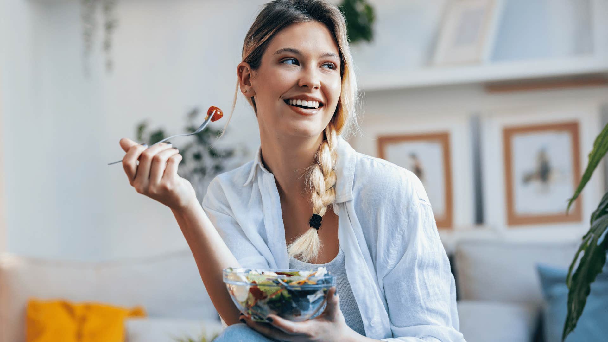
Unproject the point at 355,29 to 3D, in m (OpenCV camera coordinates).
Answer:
(0.26, -0.72, 2.75)

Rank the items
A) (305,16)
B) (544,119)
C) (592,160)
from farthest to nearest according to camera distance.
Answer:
(544,119)
(305,16)
(592,160)

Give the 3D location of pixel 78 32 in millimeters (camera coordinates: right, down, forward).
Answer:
(-1445, -891, 3465)

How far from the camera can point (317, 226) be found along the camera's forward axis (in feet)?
4.05

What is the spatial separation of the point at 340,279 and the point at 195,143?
2067mm

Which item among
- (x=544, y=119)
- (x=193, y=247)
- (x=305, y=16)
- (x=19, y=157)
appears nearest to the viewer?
(x=193, y=247)

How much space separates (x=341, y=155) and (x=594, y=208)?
1.85m

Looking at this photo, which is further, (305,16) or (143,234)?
(143,234)

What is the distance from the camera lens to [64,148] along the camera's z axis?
3.45 m

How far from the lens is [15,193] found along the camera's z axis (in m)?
3.26

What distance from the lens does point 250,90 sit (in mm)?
1305

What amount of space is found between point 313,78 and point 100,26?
2.72 m

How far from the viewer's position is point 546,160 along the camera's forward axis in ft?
8.91

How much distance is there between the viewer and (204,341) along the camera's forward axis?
1770 millimetres

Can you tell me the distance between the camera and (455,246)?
7.65ft

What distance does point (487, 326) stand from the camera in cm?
184

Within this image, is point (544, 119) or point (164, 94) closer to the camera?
point (544, 119)

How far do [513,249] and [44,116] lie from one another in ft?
9.52

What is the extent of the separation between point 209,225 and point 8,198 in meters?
2.70

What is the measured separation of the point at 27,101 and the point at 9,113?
180mm

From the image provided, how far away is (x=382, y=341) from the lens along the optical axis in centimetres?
101

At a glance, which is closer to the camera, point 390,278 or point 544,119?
point 390,278

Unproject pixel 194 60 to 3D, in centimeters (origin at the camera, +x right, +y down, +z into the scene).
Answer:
(-67, -68, 332)
